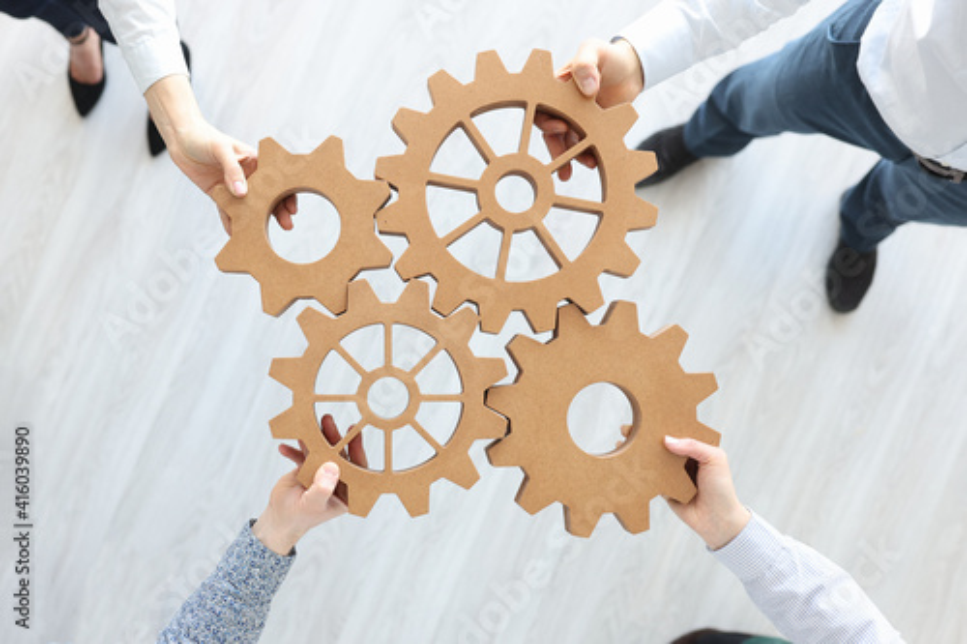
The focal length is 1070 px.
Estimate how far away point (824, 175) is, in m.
2.144
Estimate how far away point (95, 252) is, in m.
2.033
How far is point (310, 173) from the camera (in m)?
1.390
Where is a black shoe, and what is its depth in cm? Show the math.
Position in the image: (151, 128)
Endpoints: (151, 155), (186, 45)
Apparent size = sqrt((186 - 151)^2 + (155 - 45)^2) = 115 px
True size: about 22.0 cm
Depth = focal length * true size / apparent size = 1070 * 22.0 / 115 = 204.7 cm
